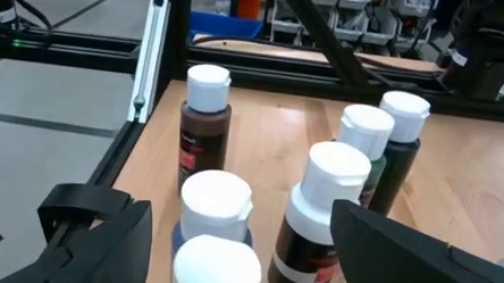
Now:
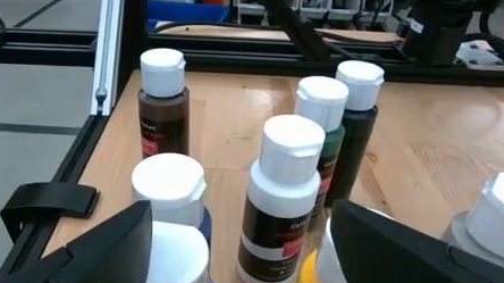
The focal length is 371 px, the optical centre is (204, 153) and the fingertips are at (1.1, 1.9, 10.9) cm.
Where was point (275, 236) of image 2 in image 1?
[308, 261]
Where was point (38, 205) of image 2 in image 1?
[73, 205]
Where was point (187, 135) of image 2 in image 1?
[225, 151]
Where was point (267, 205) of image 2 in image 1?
[306, 229]
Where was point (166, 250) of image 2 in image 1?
[217, 267]
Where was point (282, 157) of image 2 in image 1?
[326, 184]
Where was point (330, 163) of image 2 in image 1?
[369, 192]
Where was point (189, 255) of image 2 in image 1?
[240, 272]
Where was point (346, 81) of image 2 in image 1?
[391, 111]
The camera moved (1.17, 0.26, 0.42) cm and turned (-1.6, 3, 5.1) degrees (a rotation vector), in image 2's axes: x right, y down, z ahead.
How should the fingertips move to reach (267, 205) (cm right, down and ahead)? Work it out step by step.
Match in image 1: (306, 229)
Lens distortion: small
Corrected for the turn = (306, 229) rotated by (1.6, -3, -5.1) degrees = (291, 209)
Shift in x = 291 - 267 = 24 px
Pixels from centre = 291 - 204 = 87 px
Depth = (focal length · move right - pixels from centre · move ahead) / shift = (371 · 1.17 - 87 · 0.42) / 24 = (434.07 - 36.54) / 24 = 397.53 / 24 = 16.6 cm
Right of the camera = (x - centre x) · depth / focal length = (267 - 204) · 16.6 / 371 = 2.8 cm
Down from the camera = (y - centre y) · depth / focal length = (205 - 153) · 16.6 / 371 = 2.3 cm
From the fingertips = (right, down, depth) - fingertips = (2.8, 2.3, 16.6) - (1.1, 1.9, 10.9) = (1.7, 0.4, 5.7) cm
If I closed now, would that point be between the fingertips? no
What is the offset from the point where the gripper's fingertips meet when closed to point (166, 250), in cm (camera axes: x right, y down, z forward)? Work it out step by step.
Match in image 1: (217, 267)
Lens distortion: small
Corrected for the turn = (217, 267) rotated by (1.6, -3, -5.1) degrees = (207, 255)
Shift in x = 207 - 166 = 41 px
Pixels from centre = 207 - 204 = 3 px
Depth = (focal length · move right - pixels from centre · move ahead) / shift = (371 · 1.17 - 3 · 0.42) / 41 = (434.07 - 1.26) / 41 = 432.81 / 41 = 10.6 cm
Right of the camera = (x - centre x) · depth / focal length = (166 - 204) · 10.6 / 371 = -1.1 cm
Down from the camera = (y - centre y) · depth / focal length = (250 - 153) · 10.6 / 371 = 2.8 cm
From the fingertips = (right, down, depth) - fingertips = (-1.1, 2.8, 10.6) - (1.1, 1.9, 10.9) = (-2.2, 0.9, -0.3) cm
If I closed now, would that point be between the fingertips? maybe
